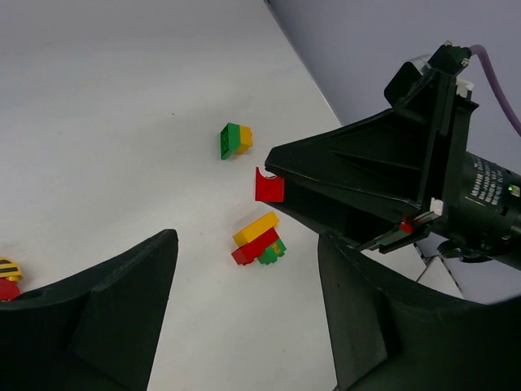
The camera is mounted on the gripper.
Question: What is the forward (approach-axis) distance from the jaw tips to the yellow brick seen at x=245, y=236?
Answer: 150 mm

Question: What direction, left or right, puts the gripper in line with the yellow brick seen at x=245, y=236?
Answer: left

